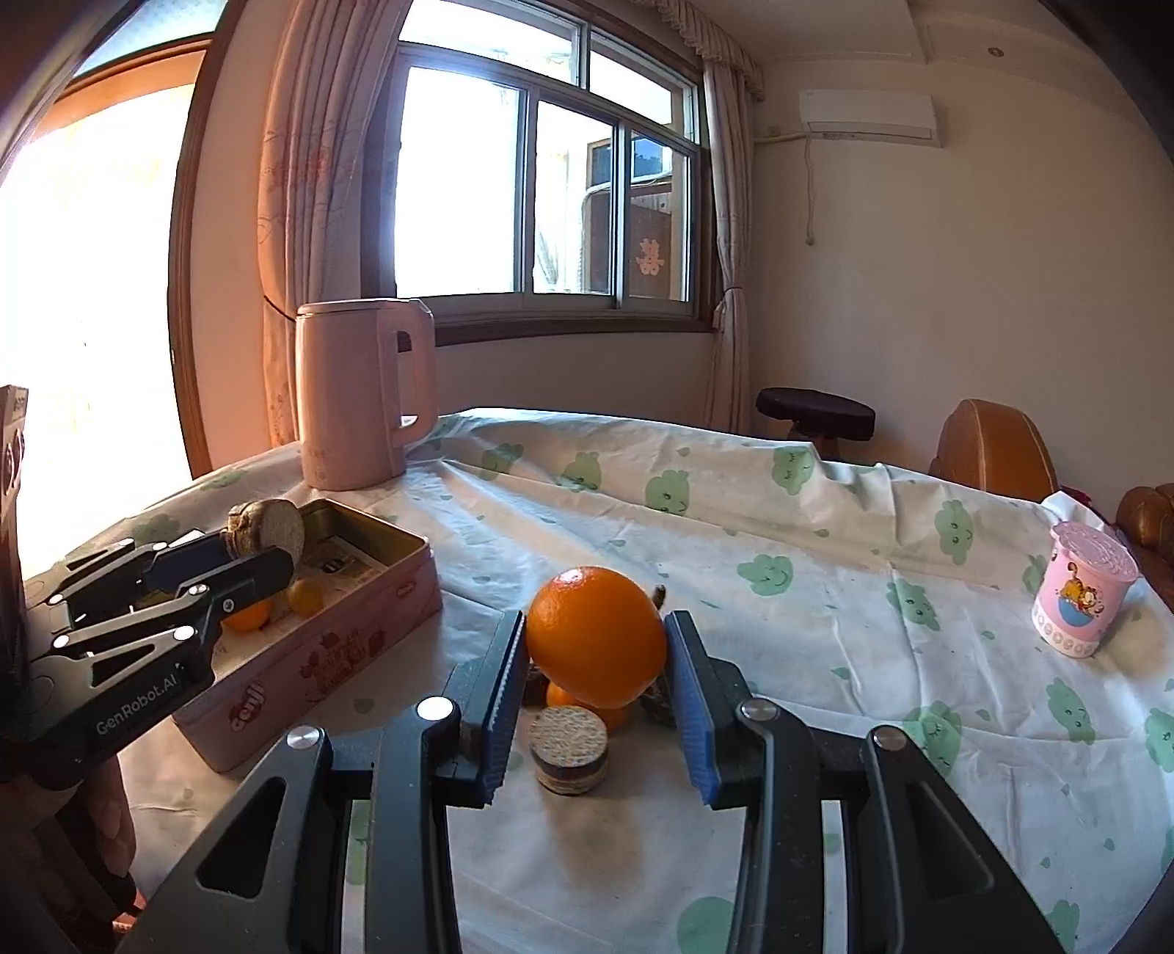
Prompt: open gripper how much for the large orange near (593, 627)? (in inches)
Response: 1.4 in.

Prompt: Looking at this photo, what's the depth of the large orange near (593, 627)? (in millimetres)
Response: 102 mm.

